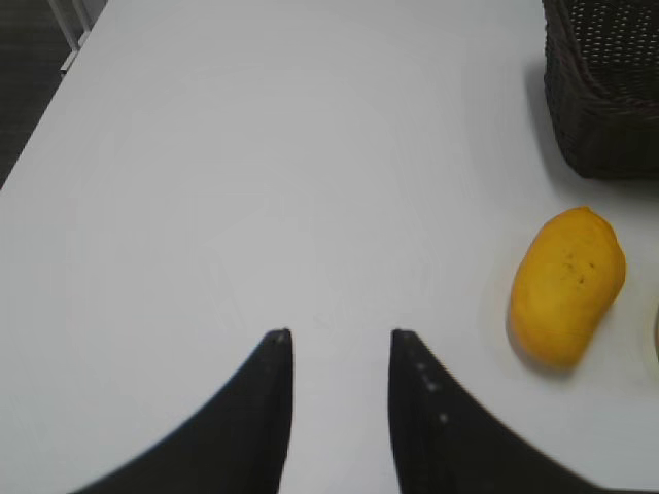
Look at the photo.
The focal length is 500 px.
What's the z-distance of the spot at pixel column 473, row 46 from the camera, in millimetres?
559 mm

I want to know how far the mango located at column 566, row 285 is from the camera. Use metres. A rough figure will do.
0.32 m

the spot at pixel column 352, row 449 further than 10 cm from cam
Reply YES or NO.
YES

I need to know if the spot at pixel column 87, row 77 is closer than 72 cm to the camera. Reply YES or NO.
YES

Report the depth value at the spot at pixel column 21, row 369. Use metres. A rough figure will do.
0.35 m

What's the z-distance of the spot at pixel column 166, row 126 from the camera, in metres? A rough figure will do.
0.49 m

